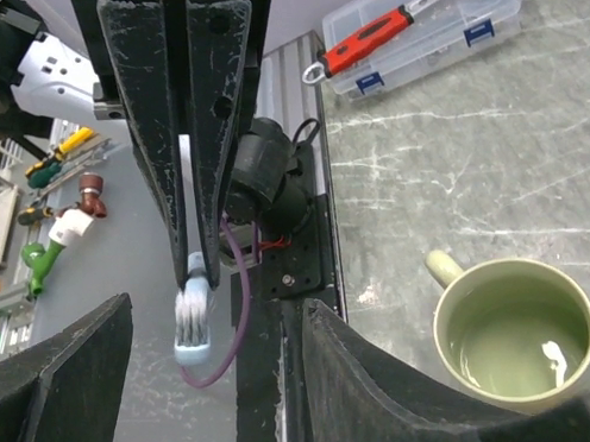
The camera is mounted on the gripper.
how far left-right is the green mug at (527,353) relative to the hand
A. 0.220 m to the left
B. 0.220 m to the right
B
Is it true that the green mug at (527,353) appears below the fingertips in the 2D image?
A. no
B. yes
B
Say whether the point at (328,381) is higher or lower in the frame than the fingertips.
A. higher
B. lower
B
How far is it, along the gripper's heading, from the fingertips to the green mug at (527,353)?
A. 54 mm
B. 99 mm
B
